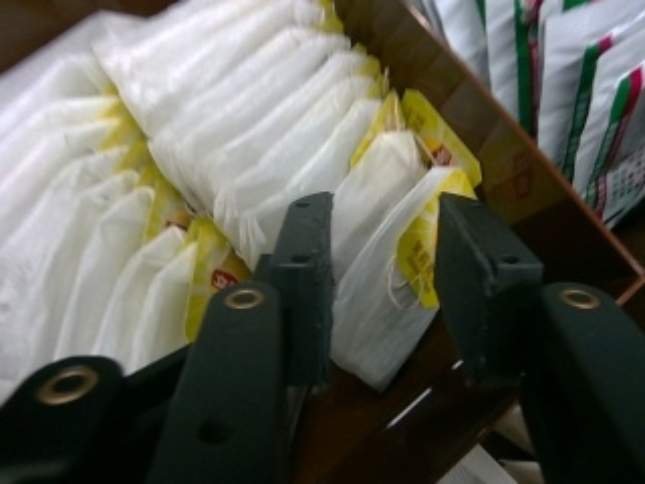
Range to point <15, 190>? Give it in millimetres.
Answer: 100
Range to point <107, 128>? Give it in millimetres.
Answer: 107
Range to point <5, 299>? Give it in millimetres.
Answer: 95
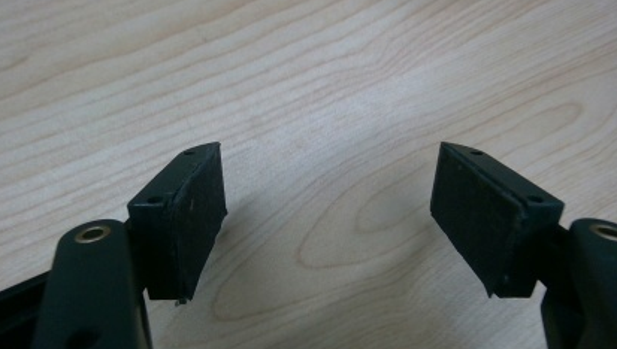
Range to point <320, 300>? Give it in millimetres.
Answer: 99
Range to point <583, 41>? Give it in millimetres.
Answer: 143
Range to point <223, 263>? Give it in millimetres.
Answer: 103
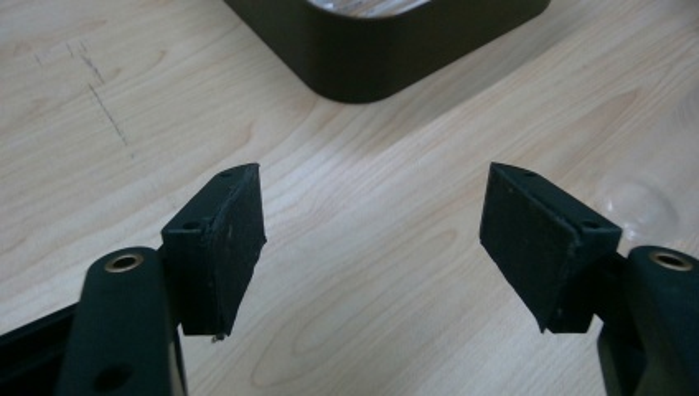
Range to point <526, 202>? Give it in millimetres.
Answer: 86
Range to point <338, 226>? Give it in millimetres.
Answer: 197
Range to point <91, 136>? Give it in millimetres.
Answer: 218
